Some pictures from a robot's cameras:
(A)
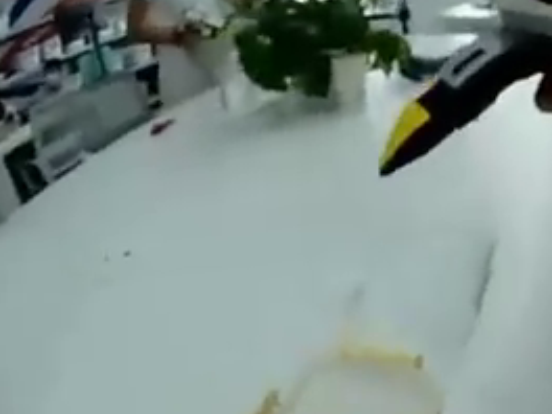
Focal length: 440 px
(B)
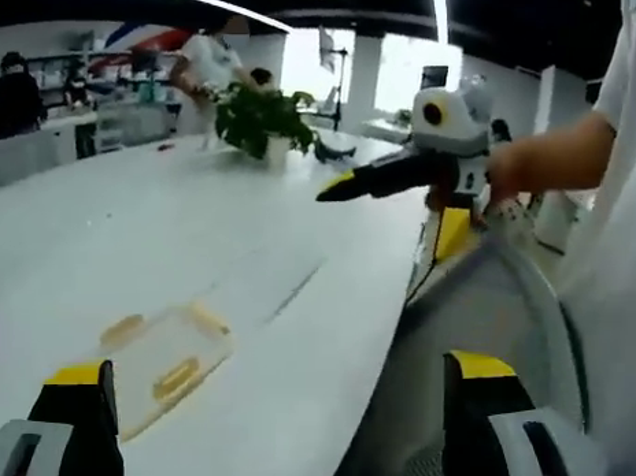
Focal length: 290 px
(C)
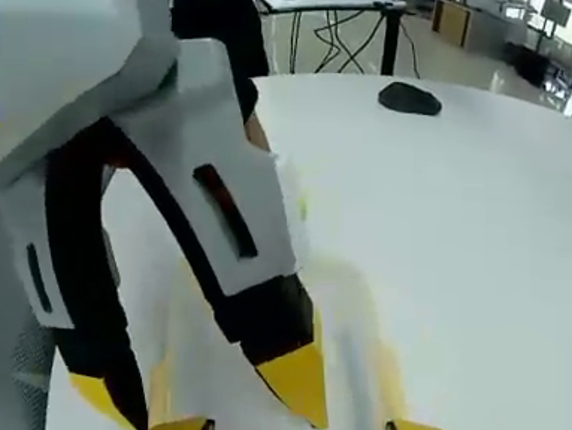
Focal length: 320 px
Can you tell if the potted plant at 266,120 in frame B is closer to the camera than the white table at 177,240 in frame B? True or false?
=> False.
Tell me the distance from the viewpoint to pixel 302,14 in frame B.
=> 432.2 cm.
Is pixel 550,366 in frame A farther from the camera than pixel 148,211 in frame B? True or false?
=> False.
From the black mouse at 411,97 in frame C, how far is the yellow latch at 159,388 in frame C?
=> 49.7 cm.
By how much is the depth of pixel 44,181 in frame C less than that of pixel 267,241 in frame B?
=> 45.2 cm.
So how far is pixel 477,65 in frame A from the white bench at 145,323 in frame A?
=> 37.0 cm.
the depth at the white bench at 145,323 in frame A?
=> 42.8 cm.
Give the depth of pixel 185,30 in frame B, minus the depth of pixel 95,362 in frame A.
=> 363.0 cm.
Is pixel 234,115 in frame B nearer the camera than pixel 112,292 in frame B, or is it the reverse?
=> Pixel 112,292 in frame B.
